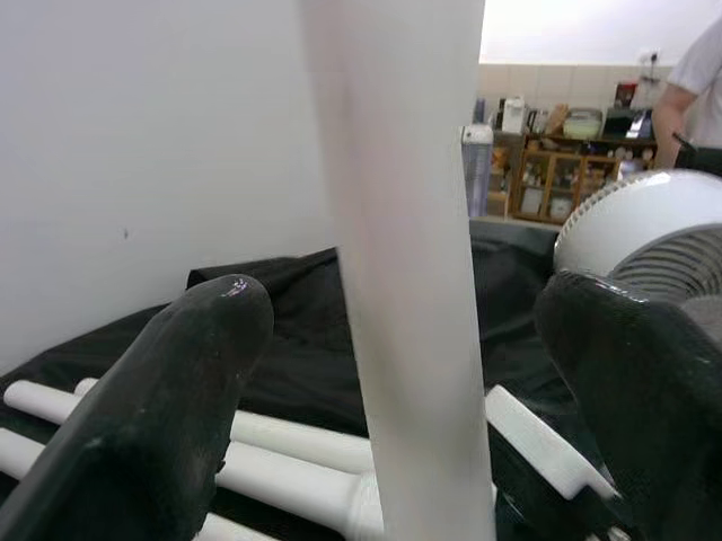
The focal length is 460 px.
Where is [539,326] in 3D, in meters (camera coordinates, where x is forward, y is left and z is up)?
(0.101, -0.038, -0.013)

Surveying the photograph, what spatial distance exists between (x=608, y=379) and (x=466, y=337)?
3.2 cm

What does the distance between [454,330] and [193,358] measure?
0.06 metres

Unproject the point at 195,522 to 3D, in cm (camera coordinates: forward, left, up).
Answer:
(6.7, 2.5, -3.7)

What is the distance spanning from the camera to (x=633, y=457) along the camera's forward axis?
0.07 m

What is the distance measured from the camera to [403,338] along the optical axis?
0.318ft

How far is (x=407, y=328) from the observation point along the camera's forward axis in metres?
0.10

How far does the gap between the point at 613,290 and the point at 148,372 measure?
0.251 feet

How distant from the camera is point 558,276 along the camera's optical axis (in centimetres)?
9.8

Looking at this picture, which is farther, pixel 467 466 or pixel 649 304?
pixel 467 466

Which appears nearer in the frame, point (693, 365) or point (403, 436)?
point (693, 365)

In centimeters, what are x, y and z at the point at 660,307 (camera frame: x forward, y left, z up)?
(7.2, -4.6, -0.6)

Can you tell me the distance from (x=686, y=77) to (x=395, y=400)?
1289mm

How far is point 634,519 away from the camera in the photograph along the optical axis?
7.2 cm

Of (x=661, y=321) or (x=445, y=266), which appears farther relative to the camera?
(x=445, y=266)

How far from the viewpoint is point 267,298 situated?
0.322 ft

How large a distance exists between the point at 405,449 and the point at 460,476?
14mm

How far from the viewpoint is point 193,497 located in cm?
6.5

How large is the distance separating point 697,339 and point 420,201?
52 mm

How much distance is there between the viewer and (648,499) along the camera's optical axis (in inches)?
2.66

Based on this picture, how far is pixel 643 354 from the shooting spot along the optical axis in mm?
69
